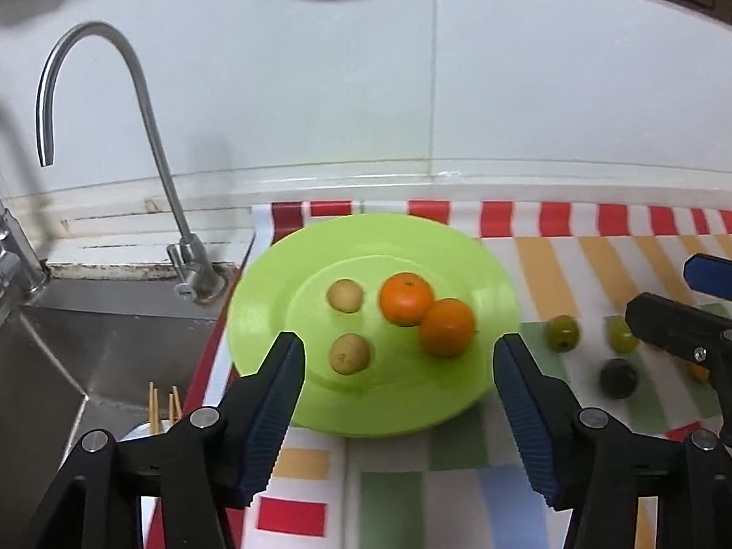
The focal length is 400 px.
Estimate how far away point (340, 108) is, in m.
0.343
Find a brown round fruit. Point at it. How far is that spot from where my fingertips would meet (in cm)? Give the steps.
Where the fingertips would meet: pixel (398, 342), depth: about 13.1 cm
Brown round fruit: pixel (351, 353), depth: about 24.5 cm
Ahead = object depth - fingertip depth = 24.5 - 13.1 = 11.4 cm
Right of the fingertips: about -3.0 cm
Down from the fingertips: about 3.8 cm
Straight-line distance = sqrt(ahead^2 + right^2 + down^2) = sqrt(11.4^2 + (-3.0)^2 + 3.8^2) = 12.4 cm
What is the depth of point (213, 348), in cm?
27.7
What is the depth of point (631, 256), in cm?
35.6
